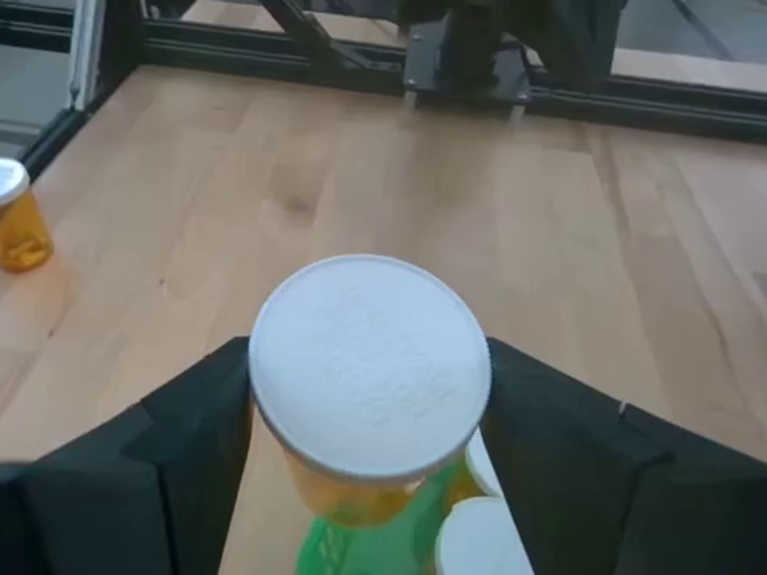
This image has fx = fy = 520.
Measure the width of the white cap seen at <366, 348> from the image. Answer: 4.4 cm
